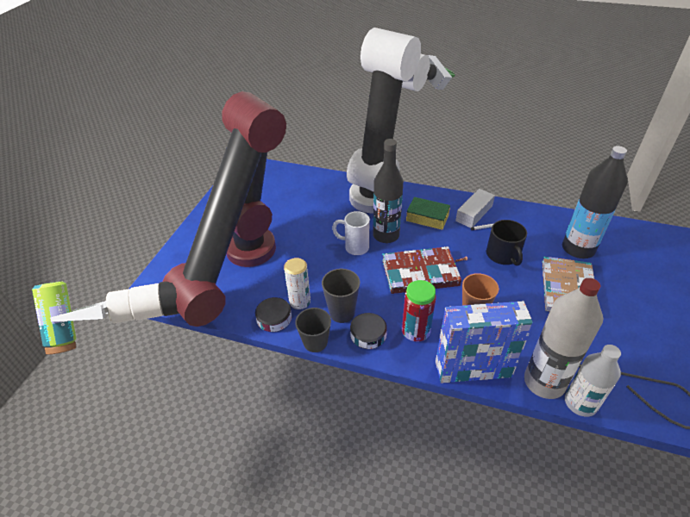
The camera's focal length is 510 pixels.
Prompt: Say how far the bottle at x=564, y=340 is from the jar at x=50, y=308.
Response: 3 ft

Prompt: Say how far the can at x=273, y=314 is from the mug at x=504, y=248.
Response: 2 ft

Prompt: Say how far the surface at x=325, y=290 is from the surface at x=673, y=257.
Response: 3 ft

